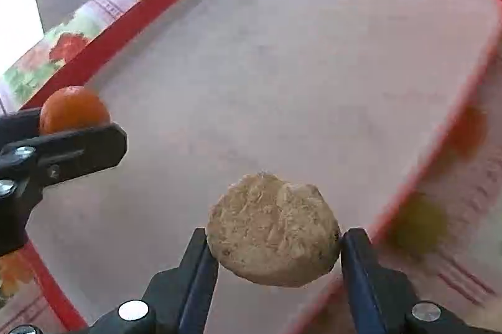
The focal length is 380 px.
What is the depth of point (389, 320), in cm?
7.4
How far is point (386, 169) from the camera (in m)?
0.172
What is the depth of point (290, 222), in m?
0.106
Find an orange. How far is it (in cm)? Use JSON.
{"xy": [72, 107], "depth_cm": 14.3}
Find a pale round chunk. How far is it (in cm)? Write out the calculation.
Pixel: (272, 230)
Edges: (210, 214), (338, 248)
Size in pixels = √((338 − 210)² + (248 − 214)²) = 132 px
True size ≈ 3.9 cm
Depth = focal length × true size ÷ size in pixels = 380 × 3.9 ÷ 132 = 11.2 cm
